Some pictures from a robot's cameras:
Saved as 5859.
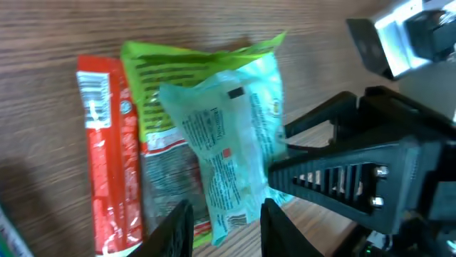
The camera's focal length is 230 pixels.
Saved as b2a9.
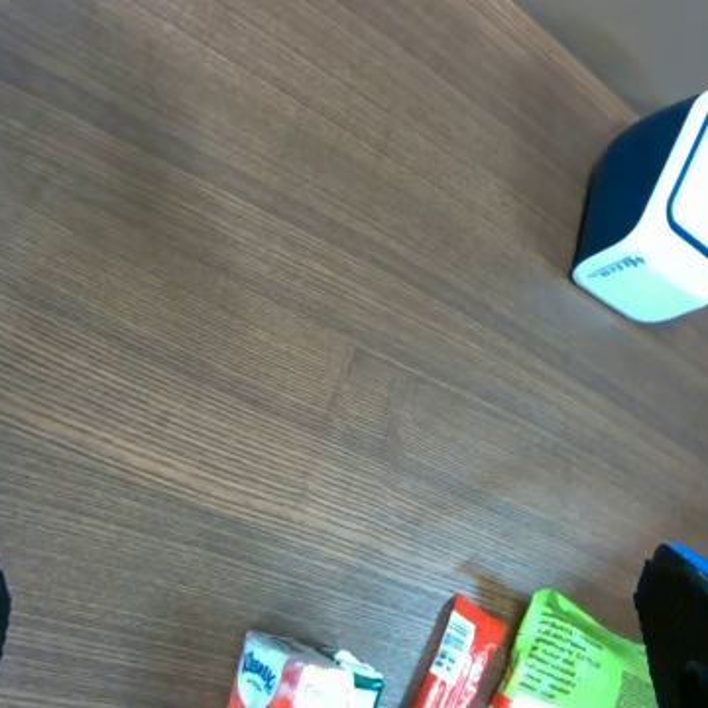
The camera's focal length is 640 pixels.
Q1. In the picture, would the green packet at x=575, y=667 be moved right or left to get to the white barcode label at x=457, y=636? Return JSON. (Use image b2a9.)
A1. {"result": "left"}

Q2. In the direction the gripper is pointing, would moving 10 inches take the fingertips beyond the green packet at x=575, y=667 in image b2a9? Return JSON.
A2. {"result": true}

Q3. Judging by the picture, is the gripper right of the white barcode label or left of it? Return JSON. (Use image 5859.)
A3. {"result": "right"}

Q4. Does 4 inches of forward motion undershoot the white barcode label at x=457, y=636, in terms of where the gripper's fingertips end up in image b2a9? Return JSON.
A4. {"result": true}

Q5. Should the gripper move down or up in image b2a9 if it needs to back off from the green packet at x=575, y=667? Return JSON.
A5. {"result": "up"}

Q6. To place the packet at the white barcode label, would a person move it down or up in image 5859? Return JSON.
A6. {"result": "up"}

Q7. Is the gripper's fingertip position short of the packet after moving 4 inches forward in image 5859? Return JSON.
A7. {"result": false}

